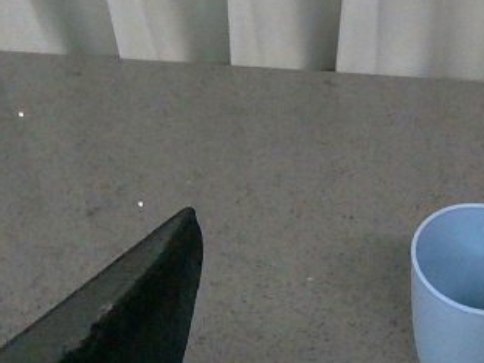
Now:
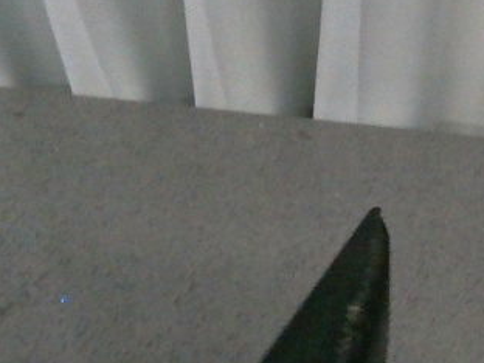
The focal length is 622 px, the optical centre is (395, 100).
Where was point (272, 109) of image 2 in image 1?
[299, 65]
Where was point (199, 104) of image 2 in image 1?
[234, 63]
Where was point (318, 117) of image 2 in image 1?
[341, 69]
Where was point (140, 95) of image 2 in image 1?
[182, 56]
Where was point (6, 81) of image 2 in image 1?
[61, 48]
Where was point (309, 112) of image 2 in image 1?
[332, 66]
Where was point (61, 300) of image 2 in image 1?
[139, 203]
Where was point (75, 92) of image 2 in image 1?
[122, 56]
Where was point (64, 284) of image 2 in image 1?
[140, 193]
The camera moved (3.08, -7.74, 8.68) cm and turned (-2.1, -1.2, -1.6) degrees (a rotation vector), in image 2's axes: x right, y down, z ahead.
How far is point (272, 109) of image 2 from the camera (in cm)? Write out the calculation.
Match in image 1: (299, 65)
Lens distortion: small
Corrected for the turn = (299, 65) rotated by (2.1, 1.2, 1.6) degrees = (313, 40)
Shift in y = 40 − 109 = -69 px
Pixels from centre = 40 − 100 = -60 px
Depth = (focal length × move down − pixels from centre × move ahead) / shift = (622 × (-7.74) − (-60) × 8.68) / (-69) = (-4814.28 − (-520.8)) / (-69) = -4293.48 / (-69) = 62.2 cm
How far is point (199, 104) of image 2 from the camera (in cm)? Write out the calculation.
Match in image 1: (234, 63)
Lens distortion: small
Corrected for the turn = (234, 63) rotated by (2.1, 1.2, 1.6) degrees = (249, 36)
Shift in y = 36 − 104 = -68 px
Pixels from centre = 36 − 100 = -64 px
Depth = (focal length × move down − pixels from centre × move ahead) / shift = (622 × (-7.74) − (-64) × 8.68) / (-68) = (-4814.28 − (-555.52)) / (-68) = -4258.76 / (-68) = 62.6 cm
